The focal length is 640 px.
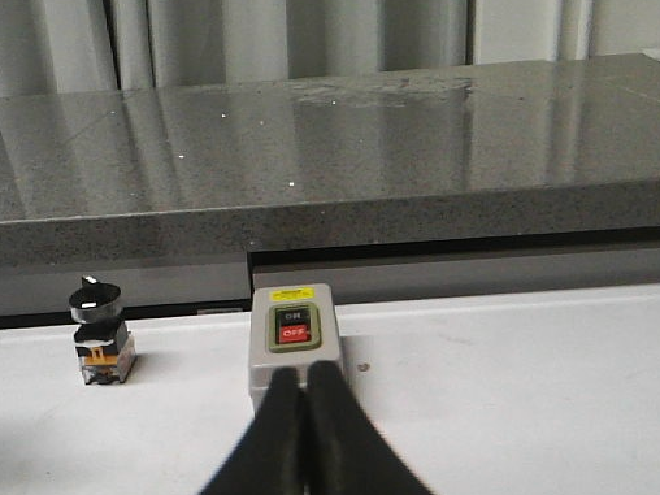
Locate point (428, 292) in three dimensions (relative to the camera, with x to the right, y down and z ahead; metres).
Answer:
(0.083, 0.038, 0.547)

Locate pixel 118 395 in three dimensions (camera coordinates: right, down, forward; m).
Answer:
(-0.147, 0.103, 0.441)

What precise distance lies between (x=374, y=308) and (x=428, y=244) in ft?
0.225

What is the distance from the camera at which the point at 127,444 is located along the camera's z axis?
39.5 centimetres

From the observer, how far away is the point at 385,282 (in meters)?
0.541

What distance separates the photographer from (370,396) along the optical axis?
0.428 m

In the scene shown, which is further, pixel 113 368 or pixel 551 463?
pixel 113 368

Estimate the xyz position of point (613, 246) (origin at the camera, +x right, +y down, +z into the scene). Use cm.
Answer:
(23.0, -0.1, 53.6)

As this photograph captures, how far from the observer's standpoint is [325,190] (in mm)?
525

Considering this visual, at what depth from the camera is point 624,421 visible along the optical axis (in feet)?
1.296

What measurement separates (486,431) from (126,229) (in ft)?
0.987

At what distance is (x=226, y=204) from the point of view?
0.503 m

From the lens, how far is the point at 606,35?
1.085 meters

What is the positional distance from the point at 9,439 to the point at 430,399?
271 millimetres

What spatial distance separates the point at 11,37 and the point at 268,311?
868mm

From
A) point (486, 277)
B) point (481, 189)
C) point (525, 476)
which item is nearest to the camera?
point (525, 476)

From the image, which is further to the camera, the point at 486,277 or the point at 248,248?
the point at 486,277

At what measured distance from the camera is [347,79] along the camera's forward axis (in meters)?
1.030

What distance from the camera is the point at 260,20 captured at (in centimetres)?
107.2

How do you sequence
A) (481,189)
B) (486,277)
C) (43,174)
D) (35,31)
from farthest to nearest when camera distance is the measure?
(35,31) → (43,174) → (486,277) → (481,189)

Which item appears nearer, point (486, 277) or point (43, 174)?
point (486, 277)

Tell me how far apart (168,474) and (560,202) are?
1.128 feet

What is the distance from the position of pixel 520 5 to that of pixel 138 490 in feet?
3.181
